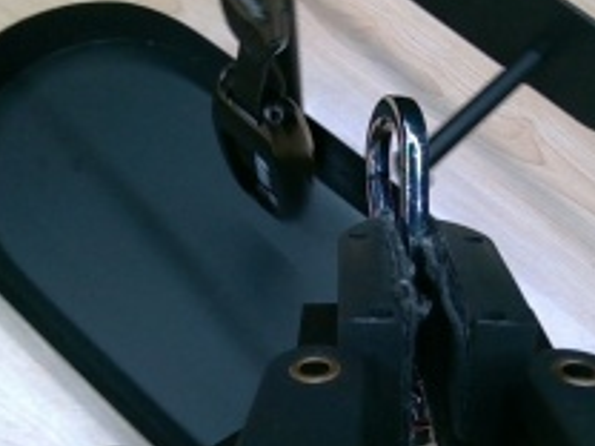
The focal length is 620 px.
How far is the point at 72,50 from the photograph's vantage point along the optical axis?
1.155 ft

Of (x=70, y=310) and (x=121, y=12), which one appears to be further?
(x=121, y=12)

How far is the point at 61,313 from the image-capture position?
305mm

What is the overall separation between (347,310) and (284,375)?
0.53 inches

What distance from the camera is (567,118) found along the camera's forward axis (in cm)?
33.0

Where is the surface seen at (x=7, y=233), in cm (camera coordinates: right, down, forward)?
(-14.1, 0.5, 31.9)

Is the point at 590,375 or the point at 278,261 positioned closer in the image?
the point at 590,375

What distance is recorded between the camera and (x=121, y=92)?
34.3 cm

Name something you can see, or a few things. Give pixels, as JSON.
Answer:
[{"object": "metal key ring", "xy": [399, 167]}, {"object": "end peg", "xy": [476, 101]}]

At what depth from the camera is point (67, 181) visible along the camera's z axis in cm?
32.7

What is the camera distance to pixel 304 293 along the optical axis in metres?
0.298

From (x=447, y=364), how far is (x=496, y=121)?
27.5 centimetres

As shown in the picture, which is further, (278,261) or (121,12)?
(121,12)

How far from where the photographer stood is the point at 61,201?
12.73 inches

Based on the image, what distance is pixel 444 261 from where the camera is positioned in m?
0.092

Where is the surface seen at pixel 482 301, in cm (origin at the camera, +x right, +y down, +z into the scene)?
(2.4, 1.0, 7.8)

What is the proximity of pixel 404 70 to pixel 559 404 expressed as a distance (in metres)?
0.304

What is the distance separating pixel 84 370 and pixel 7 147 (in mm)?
126
